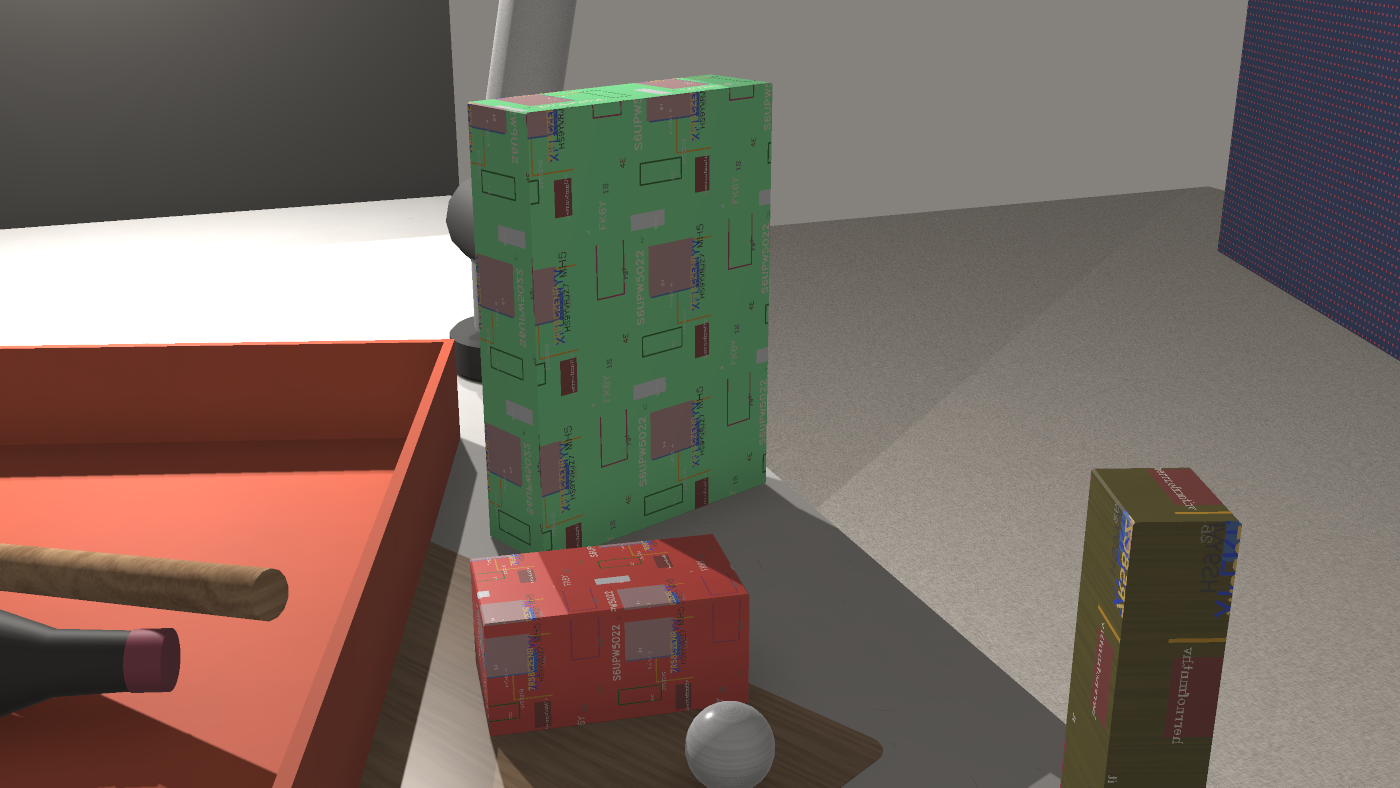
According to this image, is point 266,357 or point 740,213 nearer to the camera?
point 740,213

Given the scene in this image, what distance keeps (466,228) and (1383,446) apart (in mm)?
3015

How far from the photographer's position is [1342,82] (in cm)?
442.8

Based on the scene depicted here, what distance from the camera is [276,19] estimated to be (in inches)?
67.83

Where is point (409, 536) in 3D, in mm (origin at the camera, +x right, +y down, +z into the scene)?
(-162, 79, 800)

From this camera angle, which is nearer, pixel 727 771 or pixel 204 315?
pixel 727 771

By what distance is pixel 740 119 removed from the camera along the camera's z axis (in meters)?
0.869

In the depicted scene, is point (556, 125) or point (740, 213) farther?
point (740, 213)

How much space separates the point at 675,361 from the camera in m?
0.882

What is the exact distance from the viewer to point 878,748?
0.670 meters

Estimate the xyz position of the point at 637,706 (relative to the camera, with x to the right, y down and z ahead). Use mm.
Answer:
(-30, 150, 692)

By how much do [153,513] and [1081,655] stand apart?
0.640m

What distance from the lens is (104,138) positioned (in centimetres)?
169.3

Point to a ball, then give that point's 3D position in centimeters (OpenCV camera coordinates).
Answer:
(729, 746), at (1.3, 15.1, 61.7)

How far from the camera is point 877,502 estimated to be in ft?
10.442

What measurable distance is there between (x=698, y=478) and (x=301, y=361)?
1.006 feet

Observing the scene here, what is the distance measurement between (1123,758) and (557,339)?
1.441 ft

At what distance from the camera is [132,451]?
1.015 metres
